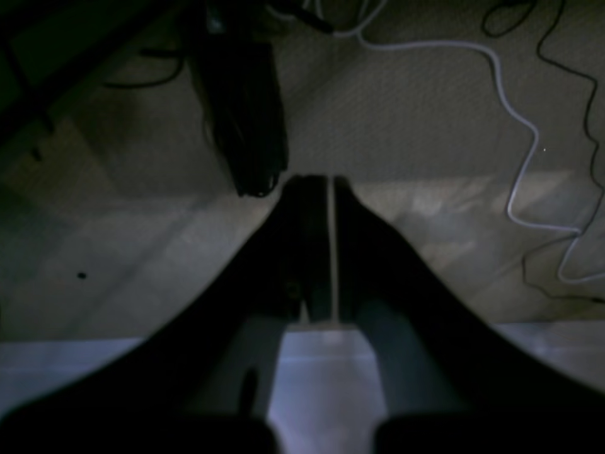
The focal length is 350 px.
more remote of the black table leg near (246,106) and the spot at (588,329):
spot at (588,329)
more remote of the spot at (310,364) and the spot at (168,81):
spot at (310,364)
more remote of the spot at (350,147) and the spot at (73,248):
spot at (73,248)
more remote of the spot at (441,120) and the spot at (518,307):
spot at (518,307)
